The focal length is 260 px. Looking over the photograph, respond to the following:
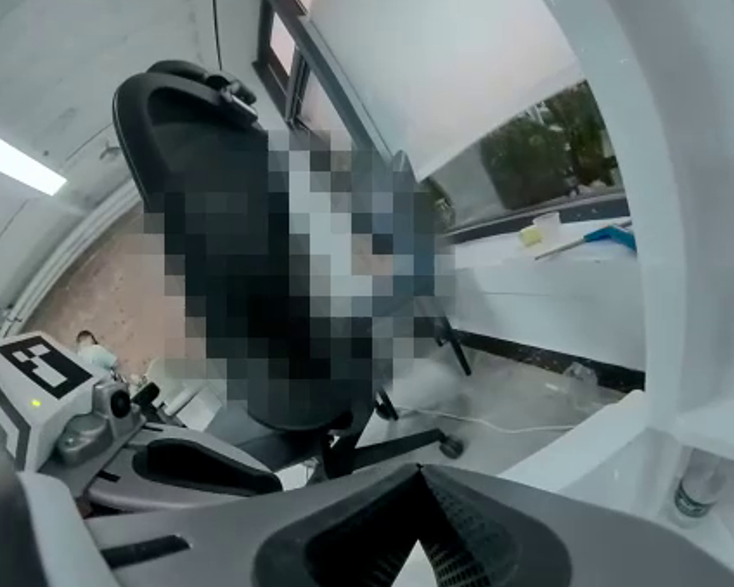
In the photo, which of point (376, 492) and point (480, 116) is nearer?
point (376, 492)

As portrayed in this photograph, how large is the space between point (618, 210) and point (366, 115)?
1.338 m

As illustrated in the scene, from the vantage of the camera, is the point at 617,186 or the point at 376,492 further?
the point at 617,186

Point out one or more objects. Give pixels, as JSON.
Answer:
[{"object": "bottle", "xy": [698, 497]}]

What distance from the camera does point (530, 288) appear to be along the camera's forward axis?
611mm

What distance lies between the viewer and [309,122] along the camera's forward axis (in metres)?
2.074

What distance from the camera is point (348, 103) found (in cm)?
138.1

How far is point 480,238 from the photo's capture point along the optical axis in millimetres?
1089

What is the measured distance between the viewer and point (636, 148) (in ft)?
0.249

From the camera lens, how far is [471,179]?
109.5 cm

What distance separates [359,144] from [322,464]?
156.1 centimetres

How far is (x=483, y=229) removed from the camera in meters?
1.055

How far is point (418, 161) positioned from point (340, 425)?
1265 millimetres

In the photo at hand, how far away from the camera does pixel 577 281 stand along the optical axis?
0.471 m

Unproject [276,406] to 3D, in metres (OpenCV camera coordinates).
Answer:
(-0.143, 0.165, 0.375)

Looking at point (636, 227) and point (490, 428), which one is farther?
point (490, 428)

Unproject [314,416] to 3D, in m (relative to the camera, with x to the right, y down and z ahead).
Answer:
(-0.092, 0.195, 0.400)

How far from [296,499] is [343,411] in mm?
419
